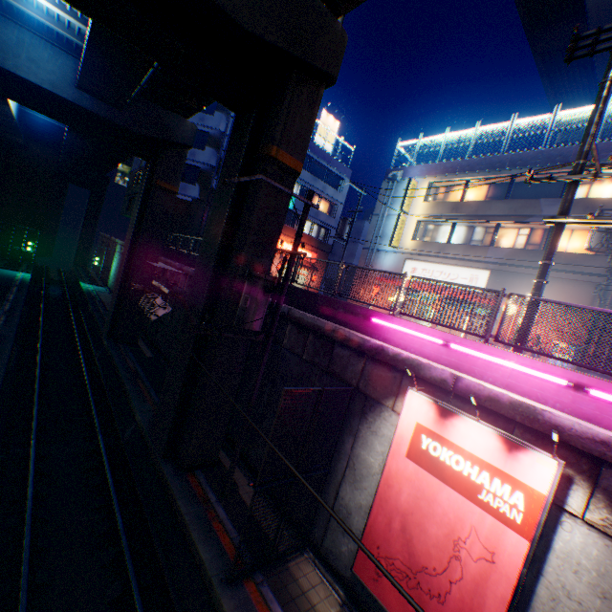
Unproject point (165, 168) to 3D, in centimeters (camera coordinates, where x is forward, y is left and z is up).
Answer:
(2000, 916, 897)

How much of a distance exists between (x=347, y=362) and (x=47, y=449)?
11.5 m

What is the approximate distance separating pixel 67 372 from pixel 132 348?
3.75 metres

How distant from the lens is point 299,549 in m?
8.54

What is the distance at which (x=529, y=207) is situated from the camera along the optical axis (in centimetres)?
1805

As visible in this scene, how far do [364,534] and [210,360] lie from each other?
6525mm

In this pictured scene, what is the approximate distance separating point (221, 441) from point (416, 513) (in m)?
7.35

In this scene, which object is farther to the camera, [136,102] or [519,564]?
[136,102]

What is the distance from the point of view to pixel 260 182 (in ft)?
32.3

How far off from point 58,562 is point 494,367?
37.8 ft

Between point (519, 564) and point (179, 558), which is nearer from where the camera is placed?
point (519, 564)

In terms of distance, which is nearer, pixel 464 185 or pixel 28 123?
pixel 464 185

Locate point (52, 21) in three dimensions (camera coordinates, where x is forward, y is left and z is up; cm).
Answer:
(1363, 1131, 1267)

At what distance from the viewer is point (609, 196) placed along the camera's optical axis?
642 inches

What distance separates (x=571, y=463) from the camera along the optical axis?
506cm

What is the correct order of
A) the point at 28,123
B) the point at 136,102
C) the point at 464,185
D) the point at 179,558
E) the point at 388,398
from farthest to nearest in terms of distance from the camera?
the point at 28,123
the point at 464,185
the point at 136,102
the point at 179,558
the point at 388,398

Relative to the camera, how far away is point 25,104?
1672 centimetres

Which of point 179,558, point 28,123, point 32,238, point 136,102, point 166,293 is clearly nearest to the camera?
point 166,293

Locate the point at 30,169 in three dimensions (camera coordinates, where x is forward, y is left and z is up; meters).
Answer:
(38.88, 35.05, 17.31)

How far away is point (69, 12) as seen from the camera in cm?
1269

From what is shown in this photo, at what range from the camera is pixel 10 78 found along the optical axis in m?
15.4

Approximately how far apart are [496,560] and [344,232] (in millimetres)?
21478

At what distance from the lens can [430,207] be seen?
22.8m
